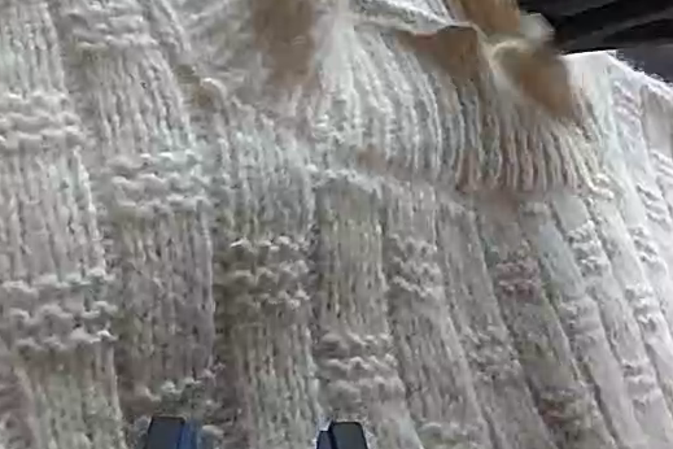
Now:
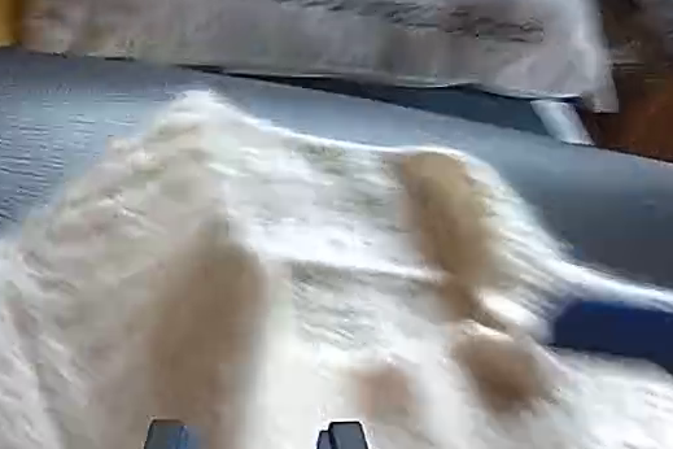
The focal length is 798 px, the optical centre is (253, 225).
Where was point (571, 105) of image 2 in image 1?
out of view
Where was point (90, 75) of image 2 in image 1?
out of view
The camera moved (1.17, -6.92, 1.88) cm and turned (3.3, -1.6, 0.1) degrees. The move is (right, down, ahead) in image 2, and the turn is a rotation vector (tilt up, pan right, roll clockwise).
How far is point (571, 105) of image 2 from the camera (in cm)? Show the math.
Same point in image 1: out of view, so can't triangulate
Estimated depth ≈ 71.7 cm
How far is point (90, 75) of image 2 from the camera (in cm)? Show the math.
Same point in image 1: out of view, so can't triangulate
Estimated depth ≈ 22.0 cm
